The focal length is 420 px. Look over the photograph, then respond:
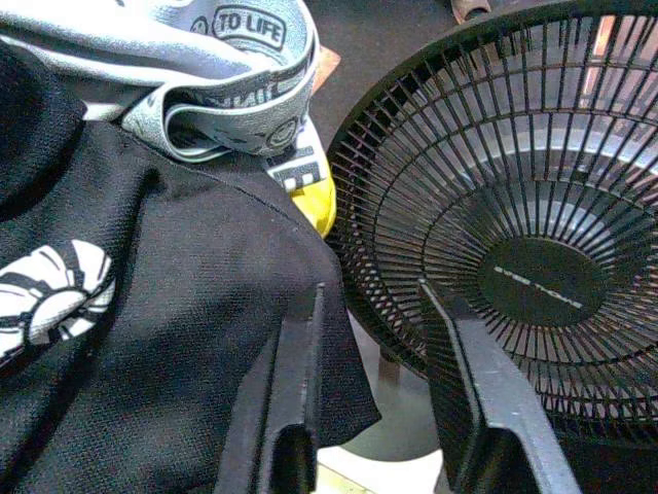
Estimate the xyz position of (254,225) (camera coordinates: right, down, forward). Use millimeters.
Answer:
(-28, -7, 149)

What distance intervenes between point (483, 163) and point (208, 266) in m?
0.21

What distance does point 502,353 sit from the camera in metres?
0.08

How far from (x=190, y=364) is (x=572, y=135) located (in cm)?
23.4

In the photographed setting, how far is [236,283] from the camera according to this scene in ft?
0.42

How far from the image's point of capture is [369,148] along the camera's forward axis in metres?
0.29

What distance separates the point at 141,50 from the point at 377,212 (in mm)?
217

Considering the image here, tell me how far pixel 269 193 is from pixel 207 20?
7.6 centimetres

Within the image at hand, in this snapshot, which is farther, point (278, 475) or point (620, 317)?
point (620, 317)

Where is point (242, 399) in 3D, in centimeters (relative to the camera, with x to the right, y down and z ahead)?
(-1.6, 2.8, 7.3)

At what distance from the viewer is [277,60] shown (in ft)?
0.58

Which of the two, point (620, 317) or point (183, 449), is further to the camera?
point (620, 317)

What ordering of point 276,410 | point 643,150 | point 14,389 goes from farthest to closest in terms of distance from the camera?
point 643,150
point 14,389
point 276,410

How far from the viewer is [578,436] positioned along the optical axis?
322mm

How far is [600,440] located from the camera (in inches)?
12.34

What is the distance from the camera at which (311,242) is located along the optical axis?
0.16 metres

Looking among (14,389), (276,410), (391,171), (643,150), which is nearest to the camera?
(276,410)

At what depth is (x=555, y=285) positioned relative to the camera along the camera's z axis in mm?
298

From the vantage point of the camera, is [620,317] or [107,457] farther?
[620,317]

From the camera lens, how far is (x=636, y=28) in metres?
0.20

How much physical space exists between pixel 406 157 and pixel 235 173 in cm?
15.4

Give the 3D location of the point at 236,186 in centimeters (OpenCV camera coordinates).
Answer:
(-3.8, -2.3, 16.5)
